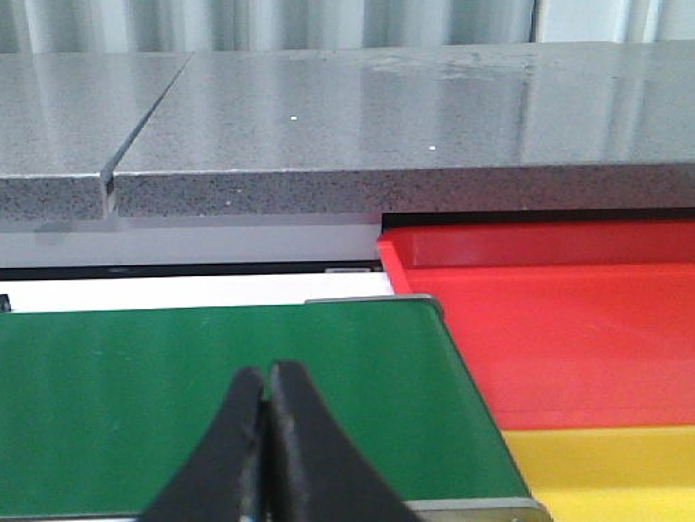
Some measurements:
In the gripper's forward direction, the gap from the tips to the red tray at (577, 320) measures 34 centimeters.
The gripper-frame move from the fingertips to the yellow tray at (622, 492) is 17 centimeters right, 17 centimeters down and 18 centimeters forward.
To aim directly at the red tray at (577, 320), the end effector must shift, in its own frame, down.
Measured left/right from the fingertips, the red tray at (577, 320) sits 22 centimeters right.
